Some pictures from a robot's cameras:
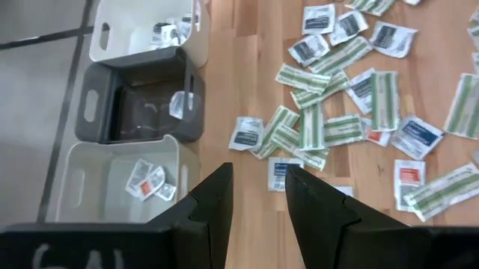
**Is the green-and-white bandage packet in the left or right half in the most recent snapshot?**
Right.

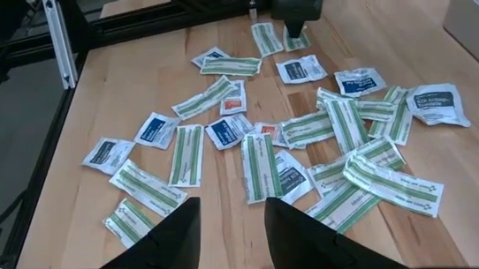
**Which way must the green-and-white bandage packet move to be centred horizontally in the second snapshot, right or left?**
Right.

